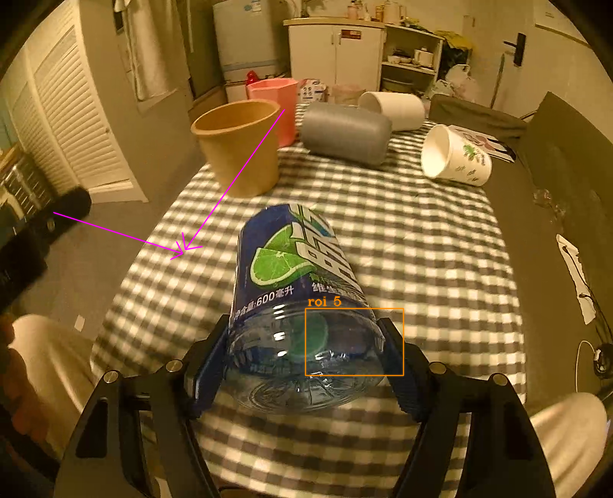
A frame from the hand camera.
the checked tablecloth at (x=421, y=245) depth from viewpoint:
20.2 centimetres
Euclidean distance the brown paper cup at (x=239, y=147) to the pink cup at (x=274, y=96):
11.2 centimetres
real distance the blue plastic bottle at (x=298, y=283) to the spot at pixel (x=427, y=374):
6.1 centimetres
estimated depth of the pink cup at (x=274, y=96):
24.0 centimetres
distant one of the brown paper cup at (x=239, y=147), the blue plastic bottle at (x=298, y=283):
the brown paper cup
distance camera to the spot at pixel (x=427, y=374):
6.9 centimetres
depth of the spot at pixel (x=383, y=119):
23.1 centimetres
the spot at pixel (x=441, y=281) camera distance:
17.9 centimetres
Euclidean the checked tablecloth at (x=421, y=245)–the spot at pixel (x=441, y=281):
4.0 centimetres
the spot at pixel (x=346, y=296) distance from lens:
9.5 centimetres
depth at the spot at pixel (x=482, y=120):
75.3 centimetres
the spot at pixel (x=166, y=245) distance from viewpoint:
21.2 centimetres
